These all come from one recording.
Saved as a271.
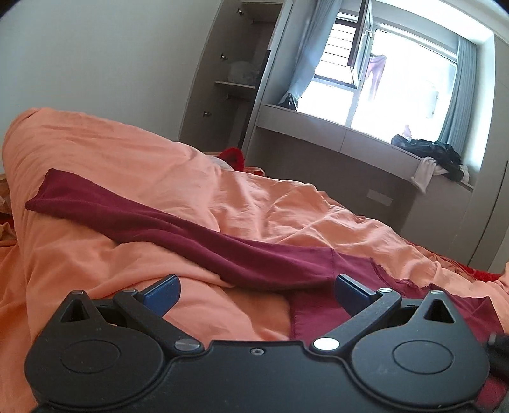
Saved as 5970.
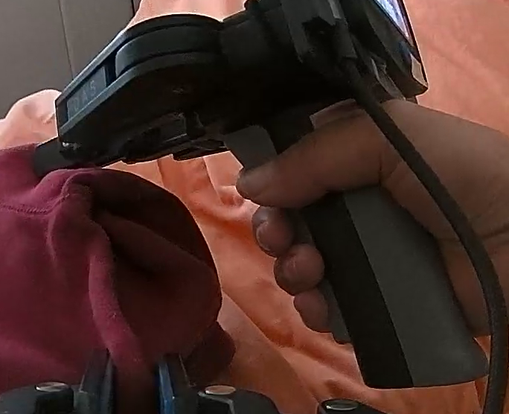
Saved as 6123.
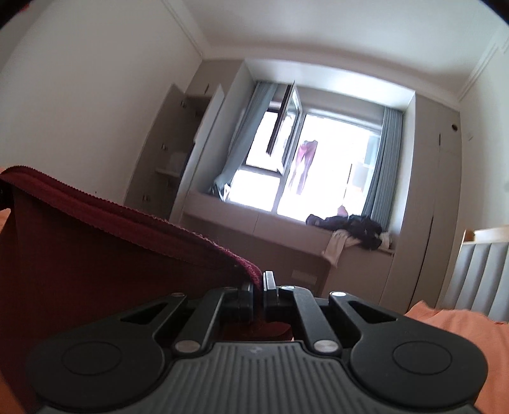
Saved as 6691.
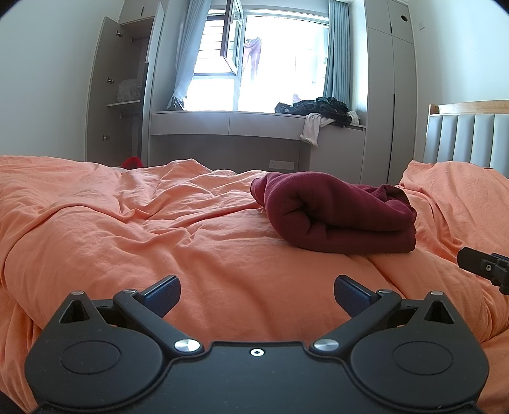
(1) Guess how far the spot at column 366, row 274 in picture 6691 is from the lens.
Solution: approximately 0.8ft
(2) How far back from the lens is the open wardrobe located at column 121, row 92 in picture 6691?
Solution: approximately 6.0ft
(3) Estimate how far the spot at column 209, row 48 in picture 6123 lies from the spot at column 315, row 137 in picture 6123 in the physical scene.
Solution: approximately 5.8ft
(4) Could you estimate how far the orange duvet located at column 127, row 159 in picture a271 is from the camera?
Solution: approximately 1.7ft
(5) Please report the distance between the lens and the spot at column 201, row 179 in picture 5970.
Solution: approximately 1.3ft
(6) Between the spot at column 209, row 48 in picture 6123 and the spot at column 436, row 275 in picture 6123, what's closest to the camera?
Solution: the spot at column 436, row 275 in picture 6123
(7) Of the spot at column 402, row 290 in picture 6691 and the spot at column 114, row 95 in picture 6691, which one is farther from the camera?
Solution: the spot at column 114, row 95 in picture 6691
